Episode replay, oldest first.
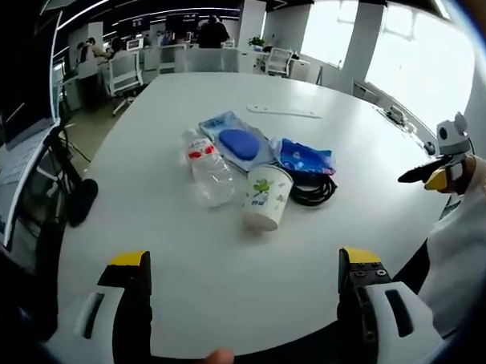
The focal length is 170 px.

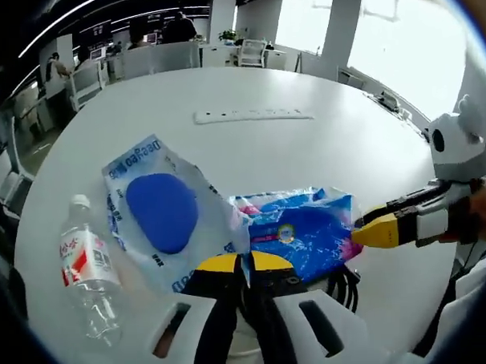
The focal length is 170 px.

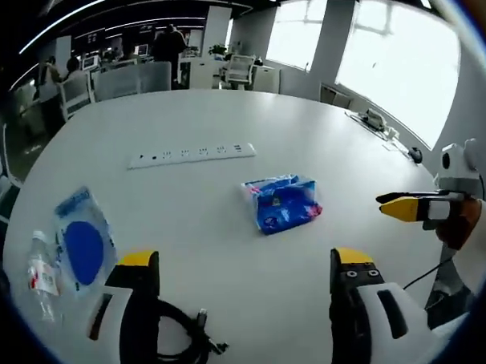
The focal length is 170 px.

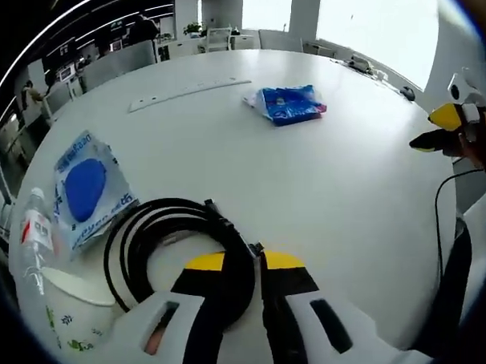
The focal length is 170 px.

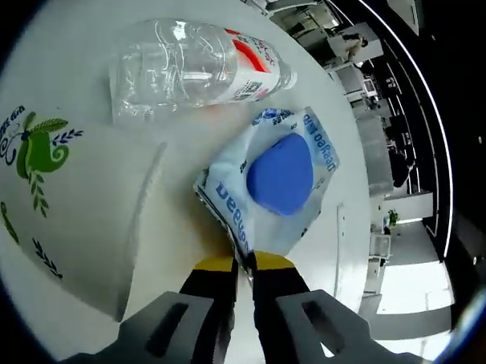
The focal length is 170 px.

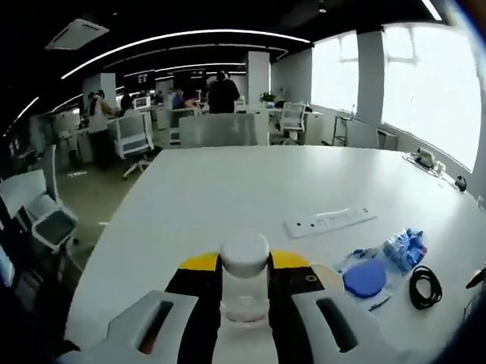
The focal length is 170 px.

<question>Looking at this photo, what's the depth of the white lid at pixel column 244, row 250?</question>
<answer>Around 0.090 meters.</answer>
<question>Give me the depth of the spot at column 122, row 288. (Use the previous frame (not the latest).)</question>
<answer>It's 0.067 meters away.</answer>
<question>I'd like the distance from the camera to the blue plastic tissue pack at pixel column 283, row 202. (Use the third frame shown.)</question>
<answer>About 0.283 meters from the camera.</answer>
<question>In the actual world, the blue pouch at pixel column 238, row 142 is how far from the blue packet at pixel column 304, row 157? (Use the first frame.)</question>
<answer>About 0.148 meters.</answer>
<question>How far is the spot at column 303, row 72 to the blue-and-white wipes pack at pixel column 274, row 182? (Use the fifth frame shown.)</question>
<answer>Approximately 0.298 meters.</answer>
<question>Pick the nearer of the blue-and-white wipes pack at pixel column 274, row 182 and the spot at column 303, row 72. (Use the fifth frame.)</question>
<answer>The blue-and-white wipes pack at pixel column 274, row 182, by the look of it.</answer>
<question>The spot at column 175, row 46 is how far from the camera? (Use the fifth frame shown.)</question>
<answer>About 0.062 meters.</answer>
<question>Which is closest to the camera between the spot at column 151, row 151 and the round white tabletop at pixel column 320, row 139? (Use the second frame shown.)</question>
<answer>The spot at column 151, row 151, it seems.</answer>
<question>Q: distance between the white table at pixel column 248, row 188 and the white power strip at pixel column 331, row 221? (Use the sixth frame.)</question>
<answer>Roughly 0.252 meters in a straight line.</answer>
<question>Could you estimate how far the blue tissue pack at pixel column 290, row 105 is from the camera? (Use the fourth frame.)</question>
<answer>It's roughly 0.257 meters from the lens.</answer>
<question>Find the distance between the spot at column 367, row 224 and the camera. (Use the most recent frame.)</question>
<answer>It's roughly 0.343 meters from the lens.</answer>
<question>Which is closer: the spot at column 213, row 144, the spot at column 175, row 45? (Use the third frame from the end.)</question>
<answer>The spot at column 213, row 144, it seems.</answer>
